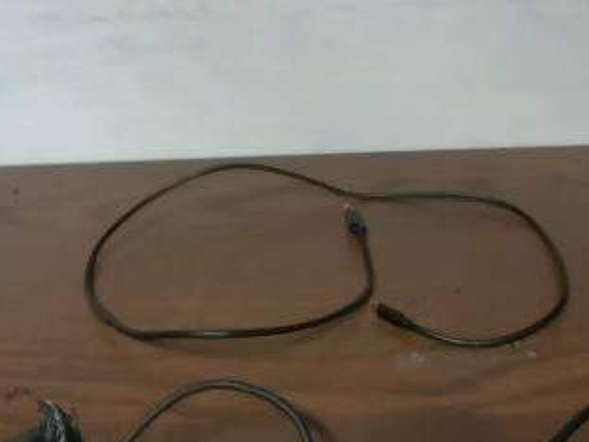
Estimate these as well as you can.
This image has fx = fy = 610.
Seen from the camera, the surface at (x=463, y=240) lies at a depth of 45.6 centimeters.
Seen from the camera, the surface at (x=454, y=131) lies at a depth of 59.8 centimeters.
Seen from the camera, the surface at (x=125, y=325) lies at a depth of 41.0 centimeters.
Seen from the camera, the surface at (x=350, y=410) lies at a depth of 32.1 centimeters.
Seen from the camera, the surface at (x=425, y=63) lies at a depth of 57.0 centimeters.
Seen from the camera, the surface at (x=389, y=425) lies at a depth of 30.8 centimeters.
Taking depth into account, the surface at (x=425, y=63) and the surface at (x=350, y=410) are 36.4 centimeters apart.
